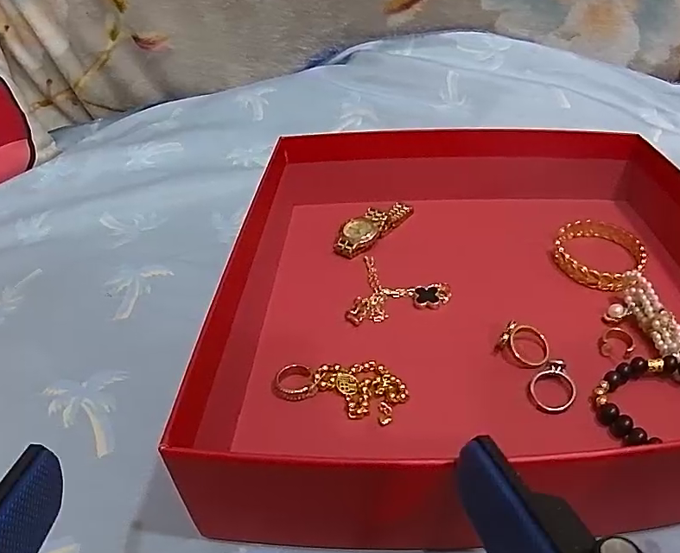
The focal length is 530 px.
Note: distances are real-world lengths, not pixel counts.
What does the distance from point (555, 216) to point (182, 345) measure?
0.235 m

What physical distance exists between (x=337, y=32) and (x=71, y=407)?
41.7cm

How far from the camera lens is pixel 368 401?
204 millimetres

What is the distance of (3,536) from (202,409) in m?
0.092

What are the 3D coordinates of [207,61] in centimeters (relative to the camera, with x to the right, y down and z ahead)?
(-12.8, -21.9, 49.5)

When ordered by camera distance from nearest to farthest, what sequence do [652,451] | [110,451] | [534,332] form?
[652,451]
[110,451]
[534,332]

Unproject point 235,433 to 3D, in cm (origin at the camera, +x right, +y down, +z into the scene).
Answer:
(-3.9, 6.0, 19.3)

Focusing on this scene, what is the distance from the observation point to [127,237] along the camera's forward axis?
0.336m

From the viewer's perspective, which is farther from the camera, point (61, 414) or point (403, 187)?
point (403, 187)

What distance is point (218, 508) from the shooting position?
141 mm

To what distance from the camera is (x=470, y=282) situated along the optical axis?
26.8 centimetres

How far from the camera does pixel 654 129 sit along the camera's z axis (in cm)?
37.0

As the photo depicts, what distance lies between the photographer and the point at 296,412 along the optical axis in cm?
20.2

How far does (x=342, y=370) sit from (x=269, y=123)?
287mm

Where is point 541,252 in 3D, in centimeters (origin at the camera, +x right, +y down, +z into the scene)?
(11.5, -1.4, 28.7)

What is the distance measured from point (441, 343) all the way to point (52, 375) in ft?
0.599

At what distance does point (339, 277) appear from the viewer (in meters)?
0.278

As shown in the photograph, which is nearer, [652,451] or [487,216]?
[652,451]

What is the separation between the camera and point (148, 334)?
9.77 inches

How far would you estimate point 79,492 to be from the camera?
0.552 feet

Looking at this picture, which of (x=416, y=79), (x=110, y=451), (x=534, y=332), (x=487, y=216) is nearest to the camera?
(x=110, y=451)

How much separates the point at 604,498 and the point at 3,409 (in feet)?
0.798

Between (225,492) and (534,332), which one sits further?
(534,332)
